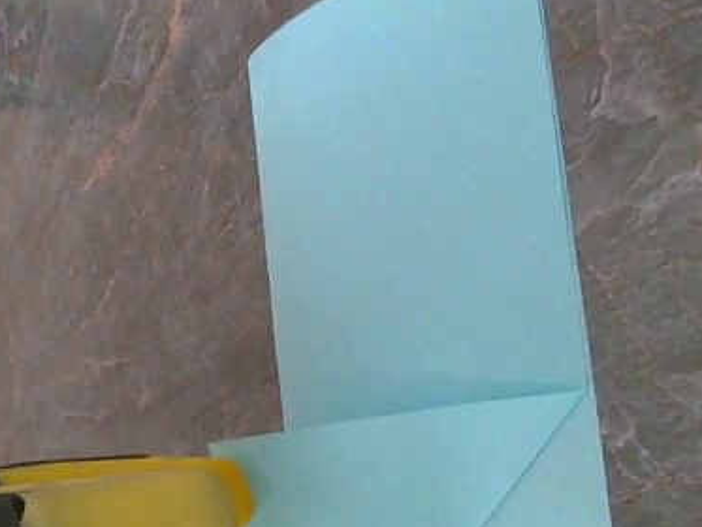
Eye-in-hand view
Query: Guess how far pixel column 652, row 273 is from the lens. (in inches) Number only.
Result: 5.4
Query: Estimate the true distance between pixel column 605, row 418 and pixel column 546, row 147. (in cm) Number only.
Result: 5.5
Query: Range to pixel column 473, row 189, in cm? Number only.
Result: 16.6
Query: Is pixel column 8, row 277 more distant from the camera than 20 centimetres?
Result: yep
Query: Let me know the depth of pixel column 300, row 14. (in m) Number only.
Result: 0.213
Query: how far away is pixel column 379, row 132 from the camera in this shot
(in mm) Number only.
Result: 189
